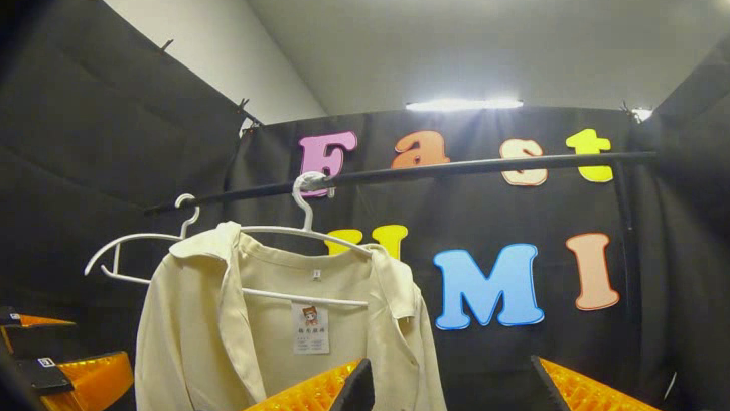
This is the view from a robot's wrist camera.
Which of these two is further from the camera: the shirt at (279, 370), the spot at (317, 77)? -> The spot at (317, 77).
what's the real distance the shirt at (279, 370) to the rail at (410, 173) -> Approx. 0.337 m.
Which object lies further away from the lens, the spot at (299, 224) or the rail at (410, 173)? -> The spot at (299, 224).
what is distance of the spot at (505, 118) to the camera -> Approx. 1.182 m.
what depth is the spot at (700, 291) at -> Approx. 0.503 m.
